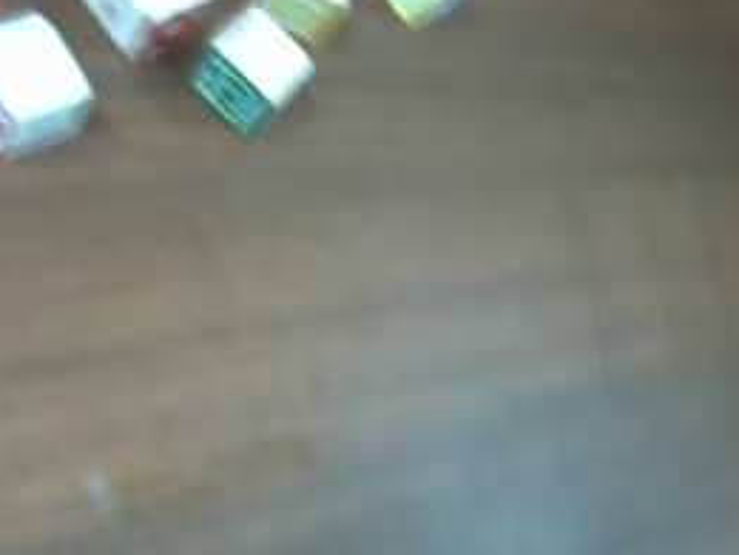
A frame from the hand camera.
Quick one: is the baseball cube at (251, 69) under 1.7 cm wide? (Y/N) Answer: N
